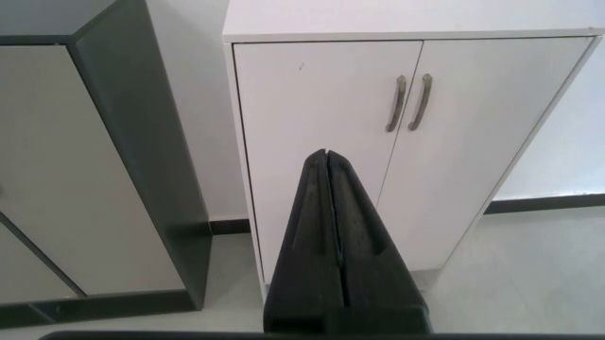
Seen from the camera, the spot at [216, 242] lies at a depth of 983 mm.
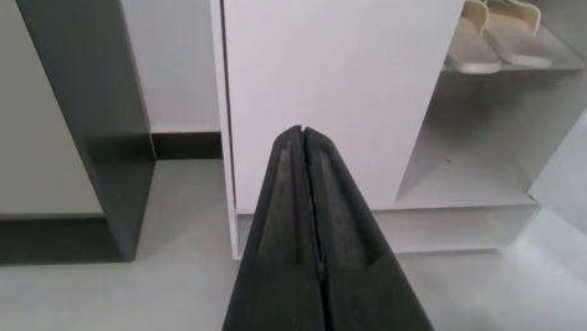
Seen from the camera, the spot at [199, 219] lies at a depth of 729 mm.
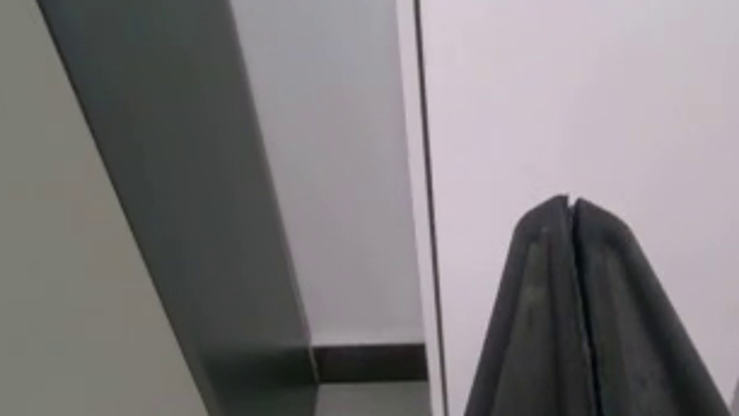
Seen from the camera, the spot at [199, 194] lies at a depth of 609 mm.
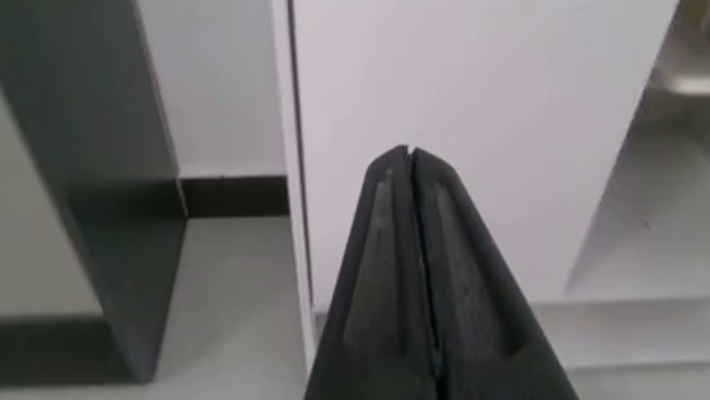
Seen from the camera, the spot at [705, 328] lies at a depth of 644 mm.
